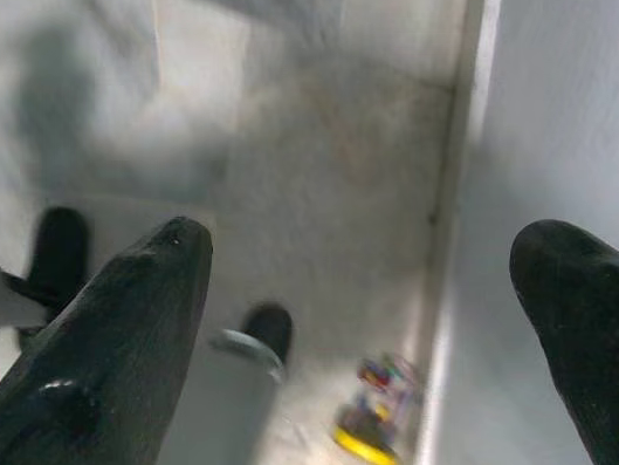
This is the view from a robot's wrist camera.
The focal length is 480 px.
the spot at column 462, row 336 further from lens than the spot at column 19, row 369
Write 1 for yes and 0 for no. 1
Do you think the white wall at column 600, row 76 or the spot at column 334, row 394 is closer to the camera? The white wall at column 600, row 76
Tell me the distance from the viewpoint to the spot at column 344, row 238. 65.1 cm
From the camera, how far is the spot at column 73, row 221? 64.4 cm
